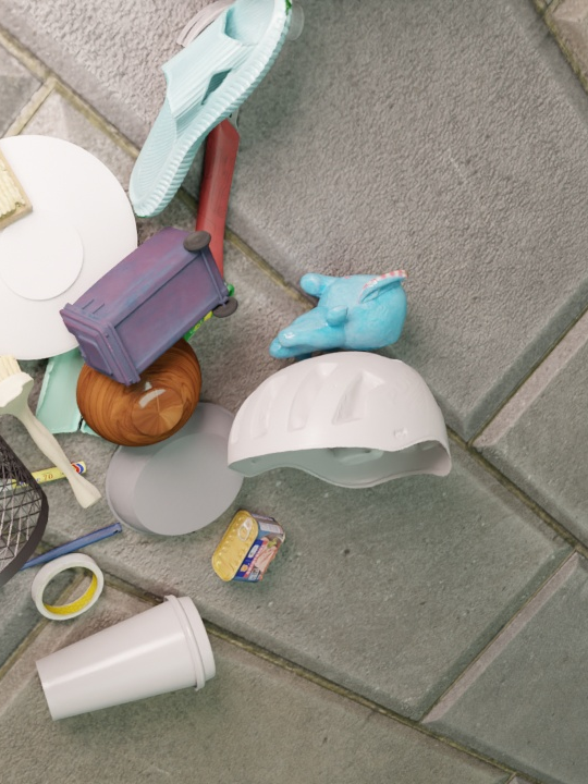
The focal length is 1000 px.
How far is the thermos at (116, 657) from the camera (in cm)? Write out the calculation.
Opposite edges: (41, 687), (207, 635)
Real size across the line of sight ≈ 23.3 cm
Size in pixels = √((207 - 41)² + (687 - 635)²) = 174 px
Depth = focal length × real size / size in pixels = 1000 × 23.3 / 174 = 133.9 cm
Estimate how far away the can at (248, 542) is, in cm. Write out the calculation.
Opposite edges: (264, 515), (227, 581)
Real size across the line of sight ≈ 10.5 cm
Size in pixels = √((264 - 227)² + (581 - 515)²) = 76 px
Depth = focal length × real size / size in pixels = 1000 × 10.5 / 76 = 138.2 cm
